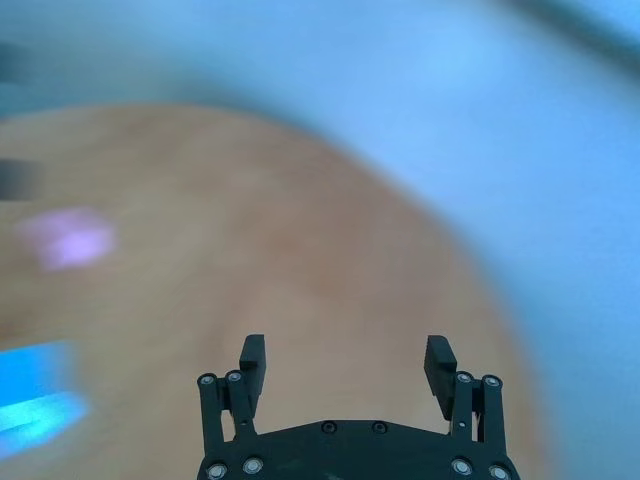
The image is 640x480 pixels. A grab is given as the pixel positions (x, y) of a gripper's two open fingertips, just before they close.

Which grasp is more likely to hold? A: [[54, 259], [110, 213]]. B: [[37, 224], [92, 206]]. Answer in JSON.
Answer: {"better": "A", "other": "misses"}

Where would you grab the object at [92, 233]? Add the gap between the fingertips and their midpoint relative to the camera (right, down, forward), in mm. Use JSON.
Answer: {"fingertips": [[44, 247], [113, 229]], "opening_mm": 51, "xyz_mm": [-194, -3, 317]}

